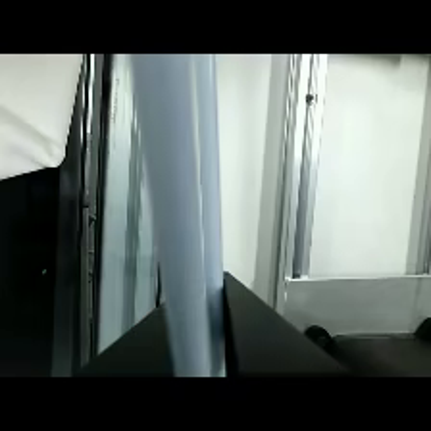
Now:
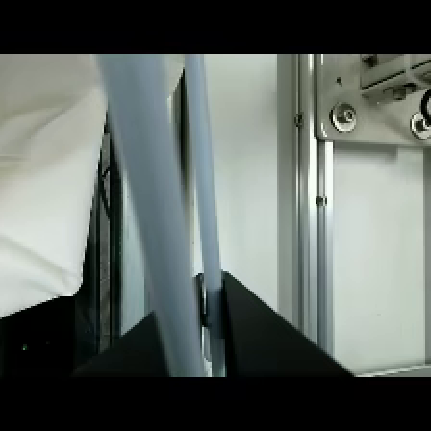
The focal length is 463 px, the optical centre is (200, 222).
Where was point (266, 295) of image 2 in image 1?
[250, 190]
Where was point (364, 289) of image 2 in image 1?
[350, 196]
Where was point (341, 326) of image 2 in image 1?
[323, 228]
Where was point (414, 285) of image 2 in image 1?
[402, 198]
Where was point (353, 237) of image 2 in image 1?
[343, 143]
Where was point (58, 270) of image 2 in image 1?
[44, 139]
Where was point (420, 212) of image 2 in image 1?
[417, 125]
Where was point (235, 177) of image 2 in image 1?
[227, 70]
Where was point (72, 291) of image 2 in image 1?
[56, 162]
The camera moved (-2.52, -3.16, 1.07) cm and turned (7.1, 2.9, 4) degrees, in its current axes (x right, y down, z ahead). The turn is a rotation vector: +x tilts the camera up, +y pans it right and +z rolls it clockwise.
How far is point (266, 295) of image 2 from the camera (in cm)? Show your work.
Match in image 1: (250, 190)
Lens distortion: small
With the camera's turn undone = (250, 190) rotated by (-7.1, -2.9, -4) degrees = (226, 245)
Shift in y = 245 - 295 = -50 px
Pixels from centre = 245 - 222 = 23 px
Depth = (focal length * move down - pixels from centre * move ahead) / shift = (463 * (-3.16) - 23 * 1.07) / (-50) = (-1463.08 - 24.61) / (-50) = -1487.69 / (-50) = 29.8 cm
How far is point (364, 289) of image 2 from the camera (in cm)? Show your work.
Match in image 1: (350, 196)
Lens distortion: small
With the camera's turn undone = (350, 196) rotated by (-7.1, -2.9, -4) degrees = (324, 244)
Shift in y = 244 - 289 = -45 px
Pixels from centre = 244 - 222 = 22 px
Depth = (focal length * move down - pixels from centre * move ahead) / shift = (463 * (-3.16) - 22 * 1.07) / (-45) = (-1463.08 - 23.54) / (-45) = -1486.62 / (-45) = 33.0 cm
